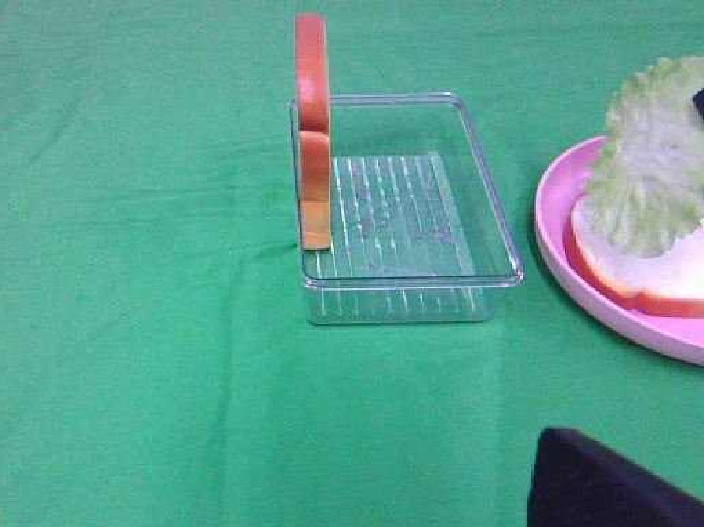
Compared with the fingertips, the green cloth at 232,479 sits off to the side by 1.2 cm to the left.
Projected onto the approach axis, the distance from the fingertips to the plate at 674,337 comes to 26.3 cm.
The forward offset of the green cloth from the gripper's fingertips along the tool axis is 22.0 cm.
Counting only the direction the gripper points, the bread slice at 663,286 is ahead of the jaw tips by 30.4 cm.
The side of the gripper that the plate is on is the right.
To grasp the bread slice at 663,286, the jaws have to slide right.
